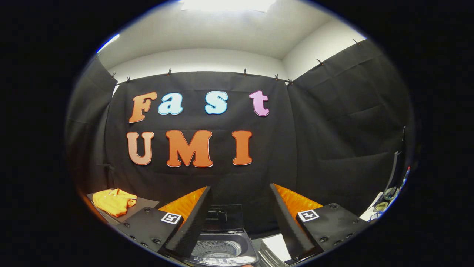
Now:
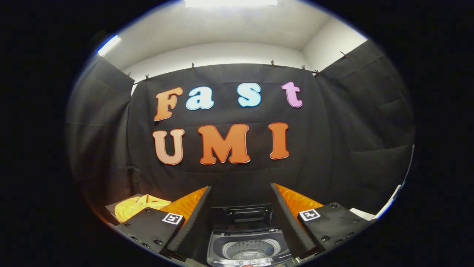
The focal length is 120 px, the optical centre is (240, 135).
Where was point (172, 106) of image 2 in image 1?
[146, 110]
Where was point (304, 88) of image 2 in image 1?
[273, 97]
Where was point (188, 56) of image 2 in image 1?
[168, 61]
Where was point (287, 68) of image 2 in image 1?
[259, 77]
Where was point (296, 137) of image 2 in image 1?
[259, 144]
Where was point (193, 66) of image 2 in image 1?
[170, 71]
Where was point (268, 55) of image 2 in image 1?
[245, 63]
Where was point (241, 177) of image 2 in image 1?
[204, 180]
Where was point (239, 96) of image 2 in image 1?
[206, 104]
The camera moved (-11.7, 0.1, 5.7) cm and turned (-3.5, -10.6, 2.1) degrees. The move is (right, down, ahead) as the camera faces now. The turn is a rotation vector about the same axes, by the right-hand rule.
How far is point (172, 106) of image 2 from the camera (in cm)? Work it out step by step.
Same point in image 1: (146, 110)
Lens distortion: too large to triangulate
Depth by eye ≈ 89.3 cm
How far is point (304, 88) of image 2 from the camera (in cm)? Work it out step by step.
Same point in image 1: (273, 97)
Lens distortion: too large to triangulate
Depth by eye ≈ 102.8 cm
